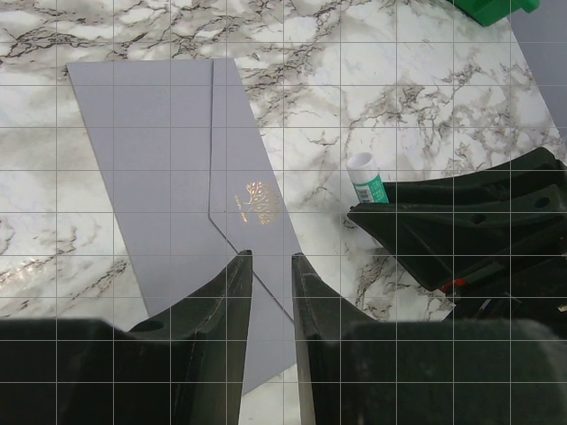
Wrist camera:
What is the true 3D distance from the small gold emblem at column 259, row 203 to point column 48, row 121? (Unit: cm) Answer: roughly 13.2 centimeters
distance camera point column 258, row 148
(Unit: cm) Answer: The camera is 25.7 centimeters from point column 258, row 148.
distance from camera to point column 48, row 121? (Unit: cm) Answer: About 19.3 centimeters.
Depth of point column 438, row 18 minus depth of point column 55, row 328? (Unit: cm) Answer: By about 40.3 centimeters.
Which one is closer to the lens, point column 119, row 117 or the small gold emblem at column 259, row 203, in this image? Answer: The nearer one is point column 119, row 117.
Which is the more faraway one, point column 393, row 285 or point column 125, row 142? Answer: It's point column 393, row 285.
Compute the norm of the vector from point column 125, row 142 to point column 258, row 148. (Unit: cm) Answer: It comes to 8.9 centimeters.
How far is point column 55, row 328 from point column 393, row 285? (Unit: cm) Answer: Estimated: 29.3 centimeters.
